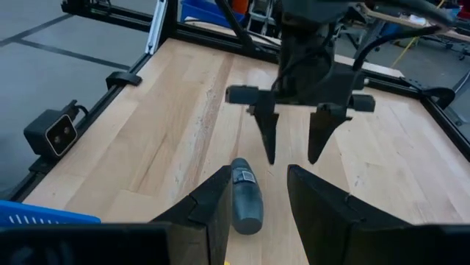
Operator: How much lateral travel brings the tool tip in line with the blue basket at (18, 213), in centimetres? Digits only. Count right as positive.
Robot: -20.2
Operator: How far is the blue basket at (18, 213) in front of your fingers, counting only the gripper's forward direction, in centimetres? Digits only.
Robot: 7.4
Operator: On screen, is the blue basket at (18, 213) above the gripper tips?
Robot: no
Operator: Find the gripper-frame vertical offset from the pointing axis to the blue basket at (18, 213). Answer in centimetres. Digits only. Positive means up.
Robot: -8.2
